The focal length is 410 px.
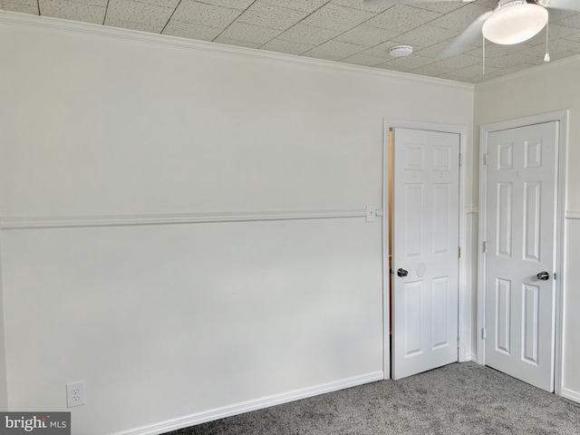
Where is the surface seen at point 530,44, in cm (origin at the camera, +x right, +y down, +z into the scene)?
(147, -105, 252)

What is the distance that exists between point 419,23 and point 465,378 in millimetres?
2650

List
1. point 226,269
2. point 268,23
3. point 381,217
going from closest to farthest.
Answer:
point 268,23 < point 226,269 < point 381,217

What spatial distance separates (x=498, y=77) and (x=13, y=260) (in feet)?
11.7

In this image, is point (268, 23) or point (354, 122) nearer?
point (268, 23)

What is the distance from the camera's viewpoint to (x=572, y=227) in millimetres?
2863

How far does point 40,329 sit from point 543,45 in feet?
11.0

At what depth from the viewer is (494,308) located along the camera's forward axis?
3.40 metres

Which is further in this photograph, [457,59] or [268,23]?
[457,59]

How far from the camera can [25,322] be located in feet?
7.15

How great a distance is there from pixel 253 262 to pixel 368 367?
1302mm

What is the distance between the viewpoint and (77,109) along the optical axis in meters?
2.24

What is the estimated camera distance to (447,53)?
208 centimetres

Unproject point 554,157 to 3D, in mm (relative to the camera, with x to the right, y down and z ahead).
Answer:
(1878, -429, 2938)

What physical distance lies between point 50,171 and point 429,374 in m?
3.07

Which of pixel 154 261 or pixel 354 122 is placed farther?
pixel 354 122

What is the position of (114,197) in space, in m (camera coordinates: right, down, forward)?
(-0.99, -0.12, 2.34)

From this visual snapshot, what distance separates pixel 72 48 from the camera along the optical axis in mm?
2215

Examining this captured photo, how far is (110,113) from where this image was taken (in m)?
2.31

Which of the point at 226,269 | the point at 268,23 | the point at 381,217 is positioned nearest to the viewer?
the point at 268,23

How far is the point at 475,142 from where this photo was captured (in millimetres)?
3545

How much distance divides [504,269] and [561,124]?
1163 millimetres

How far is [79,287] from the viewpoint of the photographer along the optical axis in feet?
7.49
